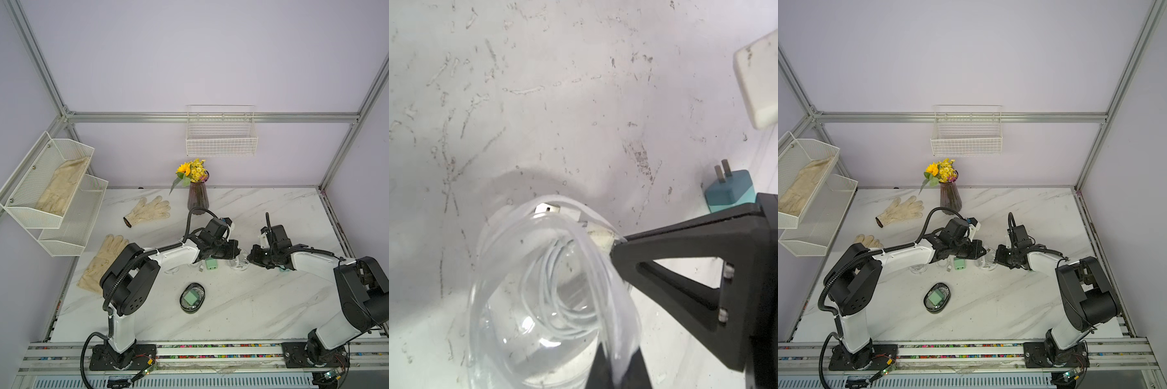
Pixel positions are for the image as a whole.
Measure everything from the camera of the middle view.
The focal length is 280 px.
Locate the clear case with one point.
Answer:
(483, 299)

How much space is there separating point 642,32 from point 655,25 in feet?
0.062

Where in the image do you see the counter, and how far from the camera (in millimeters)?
[403,127], 140 millimeters

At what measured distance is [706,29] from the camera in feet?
0.868

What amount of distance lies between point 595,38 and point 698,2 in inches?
5.56

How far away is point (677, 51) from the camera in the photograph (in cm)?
24.0

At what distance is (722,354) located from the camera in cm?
12.4

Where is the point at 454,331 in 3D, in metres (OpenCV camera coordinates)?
(-0.060, 0.061, 0.142)

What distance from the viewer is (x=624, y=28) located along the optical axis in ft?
0.694

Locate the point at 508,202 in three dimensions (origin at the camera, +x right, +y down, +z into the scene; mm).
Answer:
(-40, 4, 159)

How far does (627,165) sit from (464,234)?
112 mm

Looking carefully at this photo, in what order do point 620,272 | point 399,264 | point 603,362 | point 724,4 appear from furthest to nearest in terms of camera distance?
point 724,4 → point 620,272 → point 399,264 → point 603,362

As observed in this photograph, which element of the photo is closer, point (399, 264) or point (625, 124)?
point (399, 264)

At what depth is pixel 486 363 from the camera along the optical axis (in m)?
0.141

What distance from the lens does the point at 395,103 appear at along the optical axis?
0.459 ft

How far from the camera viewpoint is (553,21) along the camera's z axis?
0.182 metres

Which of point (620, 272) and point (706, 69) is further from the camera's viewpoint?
point (706, 69)

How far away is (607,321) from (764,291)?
2.80 inches

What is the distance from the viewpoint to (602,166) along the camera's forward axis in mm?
192
